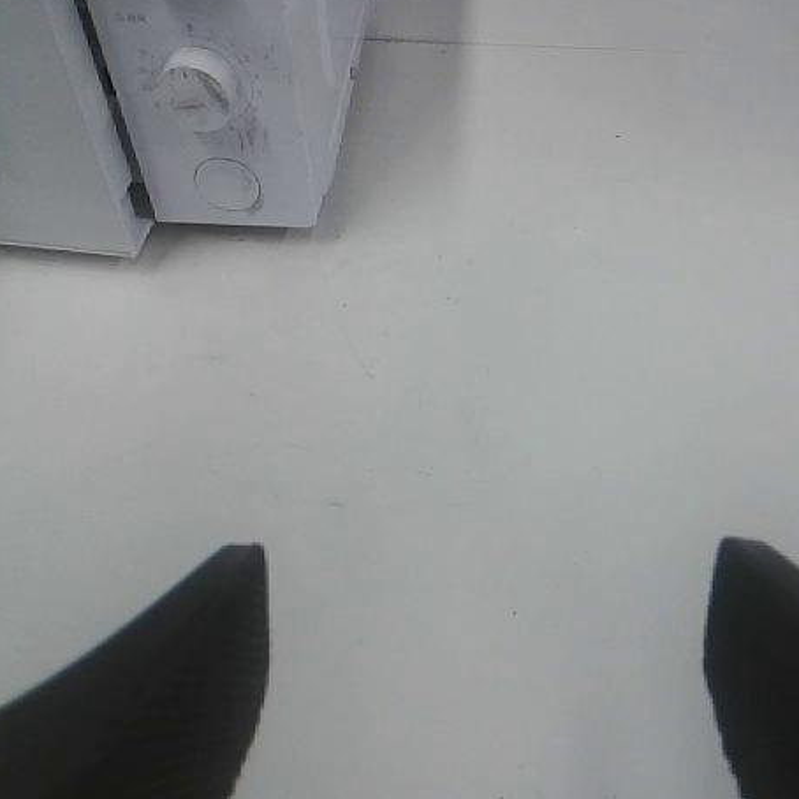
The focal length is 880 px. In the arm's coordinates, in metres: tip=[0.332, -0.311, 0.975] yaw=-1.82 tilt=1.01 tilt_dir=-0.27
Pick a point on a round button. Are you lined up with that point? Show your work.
Round button: at (229, 185)
Spot straight below the gripper: below the picture
Error right in the picture ≈ -0.129 m
Error up in the picture ≈ 0.334 m
Picture right, in the arm's axes = (cos(yaw), sin(yaw)) = (cos(-1.82), sin(-1.82)) = (-0.247, -0.969)
Picture up, in the arm's axes = (-sin(yaw), cos(yaw)) = (0.969, -0.247)
Move = error right × picture right + error up × picture up = -0.129 × (-0.247, -0.969) + 0.334 × (0.969, -0.247) = (0.356, 0.043) m
New position = tip + move = (0.332, -0.311) + (0.356, 0.043) = (0.688, -0.268) m
Distance to move = √(0.356² + 0.043²) = 0.359 m
Lined up (within 0.02 m)? 0.359 ≥ 0.02, so no
